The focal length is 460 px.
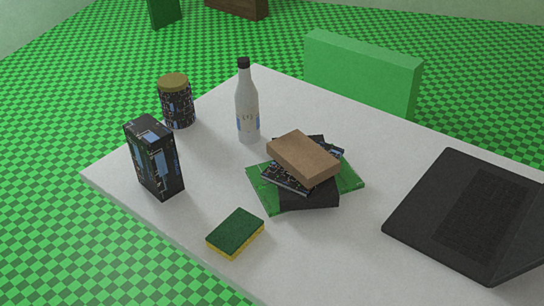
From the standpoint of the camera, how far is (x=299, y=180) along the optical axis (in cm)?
99.4

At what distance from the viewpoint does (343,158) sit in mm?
1124

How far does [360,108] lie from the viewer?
130.4cm

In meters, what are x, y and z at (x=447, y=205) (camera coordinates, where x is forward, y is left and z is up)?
(0.996, -0.380, -0.114)

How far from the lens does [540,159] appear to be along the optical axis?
94.95 inches

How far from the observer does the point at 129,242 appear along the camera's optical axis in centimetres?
207.1

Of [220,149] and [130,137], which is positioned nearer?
[130,137]

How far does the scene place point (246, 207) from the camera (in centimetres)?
102.4

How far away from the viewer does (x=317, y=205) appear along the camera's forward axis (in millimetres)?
991

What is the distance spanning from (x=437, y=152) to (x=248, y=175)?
476 millimetres

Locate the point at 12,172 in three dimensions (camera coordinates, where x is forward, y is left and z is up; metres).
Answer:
(2.463, 1.388, -0.102)

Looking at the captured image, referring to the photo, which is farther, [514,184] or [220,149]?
[220,149]

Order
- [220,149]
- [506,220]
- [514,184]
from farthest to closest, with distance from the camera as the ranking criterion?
[220,149] → [514,184] → [506,220]

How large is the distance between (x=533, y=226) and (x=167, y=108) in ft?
2.89

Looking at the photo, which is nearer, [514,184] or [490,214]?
[490,214]

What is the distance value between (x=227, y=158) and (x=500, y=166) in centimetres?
66.2

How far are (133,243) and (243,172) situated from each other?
3.793 ft

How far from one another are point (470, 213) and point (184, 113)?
736 millimetres

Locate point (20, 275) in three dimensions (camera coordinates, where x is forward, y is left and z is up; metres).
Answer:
(1.950, 1.065, -0.521)

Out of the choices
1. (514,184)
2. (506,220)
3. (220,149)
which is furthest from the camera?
(220,149)

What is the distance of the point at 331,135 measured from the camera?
3.983ft

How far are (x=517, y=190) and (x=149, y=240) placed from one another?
1.55 meters

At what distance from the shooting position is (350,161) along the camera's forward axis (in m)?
1.13
